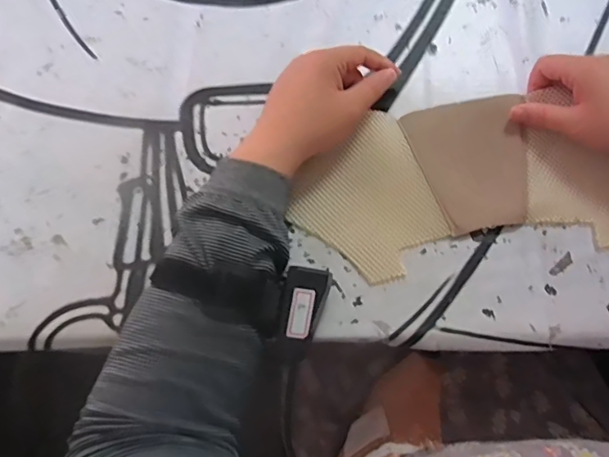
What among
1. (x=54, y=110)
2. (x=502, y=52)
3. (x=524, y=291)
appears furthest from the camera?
(x=54, y=110)

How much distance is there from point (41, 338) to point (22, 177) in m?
0.144

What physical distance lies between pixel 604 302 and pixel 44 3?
0.592m

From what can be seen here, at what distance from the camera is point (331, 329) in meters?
0.413

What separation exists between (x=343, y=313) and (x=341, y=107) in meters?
0.164

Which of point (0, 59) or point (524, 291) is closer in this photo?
point (524, 291)

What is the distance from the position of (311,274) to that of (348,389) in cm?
25.1

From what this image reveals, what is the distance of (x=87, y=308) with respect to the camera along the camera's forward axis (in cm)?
45.3

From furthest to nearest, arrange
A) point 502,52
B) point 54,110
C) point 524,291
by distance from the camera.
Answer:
point 54,110, point 502,52, point 524,291

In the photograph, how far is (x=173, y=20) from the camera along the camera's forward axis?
52.1 centimetres

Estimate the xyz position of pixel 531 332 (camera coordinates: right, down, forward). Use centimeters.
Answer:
(17.9, 8.2, 38.6)

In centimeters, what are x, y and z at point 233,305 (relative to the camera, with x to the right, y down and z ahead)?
(-4.4, 5.1, 37.1)

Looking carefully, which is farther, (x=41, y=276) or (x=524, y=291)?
(x=41, y=276)

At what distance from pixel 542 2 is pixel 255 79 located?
0.290 metres

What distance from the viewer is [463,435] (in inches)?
19.23

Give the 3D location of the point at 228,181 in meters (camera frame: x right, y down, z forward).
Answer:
(-0.052, -0.036, 0.393)

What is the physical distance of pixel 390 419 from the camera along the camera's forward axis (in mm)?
510

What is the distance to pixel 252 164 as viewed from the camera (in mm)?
392

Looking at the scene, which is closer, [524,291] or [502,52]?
[524,291]

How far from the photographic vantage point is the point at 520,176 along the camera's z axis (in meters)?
0.417

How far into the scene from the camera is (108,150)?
49.3 centimetres

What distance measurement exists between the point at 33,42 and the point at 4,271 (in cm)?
22.3

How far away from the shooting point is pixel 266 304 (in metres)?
0.381
